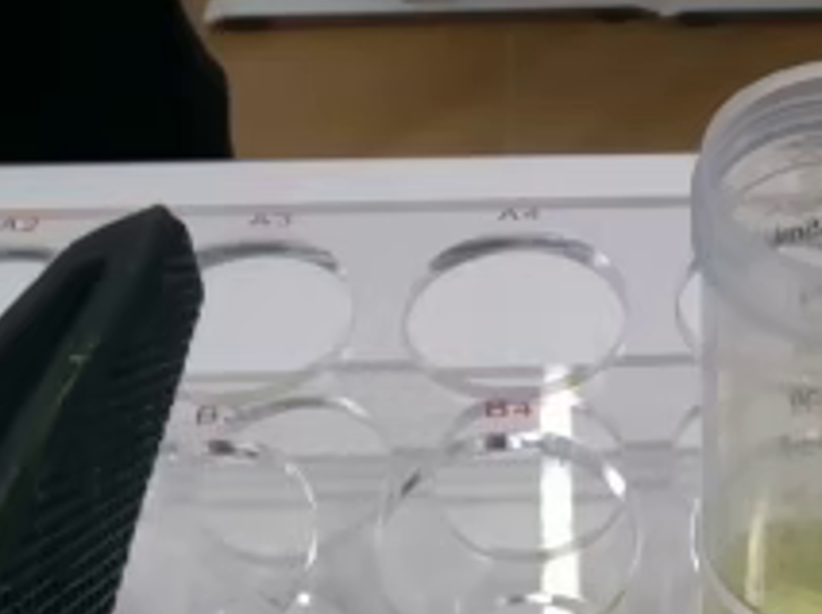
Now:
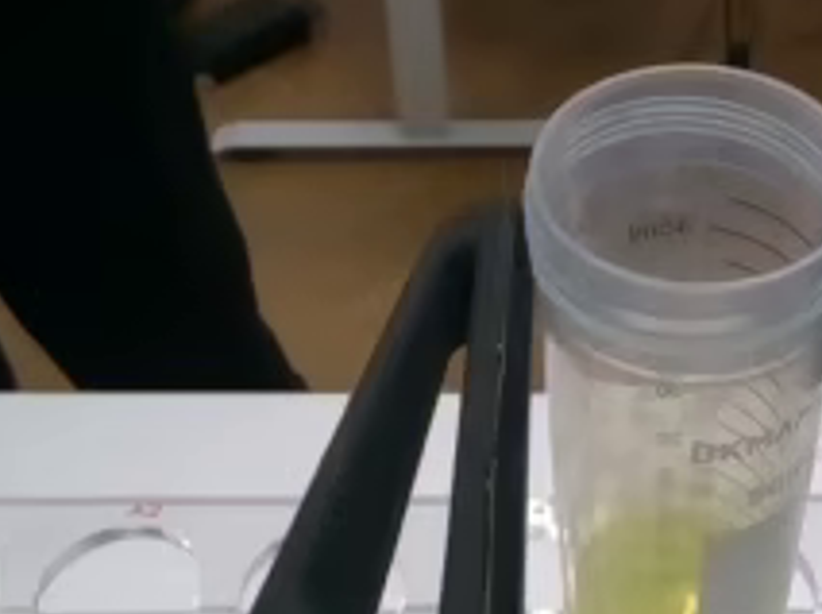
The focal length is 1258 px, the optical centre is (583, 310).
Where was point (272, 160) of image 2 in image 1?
[268, 28]
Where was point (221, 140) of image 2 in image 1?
[215, 9]
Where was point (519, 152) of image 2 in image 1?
[526, 16]
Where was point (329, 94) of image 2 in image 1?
out of view
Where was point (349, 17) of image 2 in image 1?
out of view
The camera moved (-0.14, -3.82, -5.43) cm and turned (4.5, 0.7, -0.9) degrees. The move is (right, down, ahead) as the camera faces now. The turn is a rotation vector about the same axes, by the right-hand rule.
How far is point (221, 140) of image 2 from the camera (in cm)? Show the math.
In image 1: (215, 9)
Lens distortion: small
With the camera's turn undone = (215, 9) rotated by (-4.5, -0.7, 0.9) degrees = (208, 105)
Disparity in y = 105 - 140 = -35 px
Pixels from centre = 105 - 310 = -205 px
Depth = (focal length * move down - pixels from centre * move ahead) / disparity = (1258 * (-3.82) - (-205) * (-5.43)) / (-35) = (-4805.56 - 1113.15) / (-35) = -5918.71 / (-35) = 169.1 cm
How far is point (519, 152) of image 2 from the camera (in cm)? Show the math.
In image 1: (526, 16)
Lens distortion: small
With the camera's turn undone = (526, 16) rotated by (-4.5, -0.7, 0.9) degrees = (515, 117)
Disparity in y = 117 - 152 = -35 px
Pixels from centre = 117 - 310 = -193 px
Depth = (focal length * move down - pixels from centre * move ahead) / disparity = (1258 * (-3.82) - (-193) * (-5.43)) / (-35) = (-4805.56 - 1047.99) / (-35) = -5853.55 / (-35) = 167.2 cm
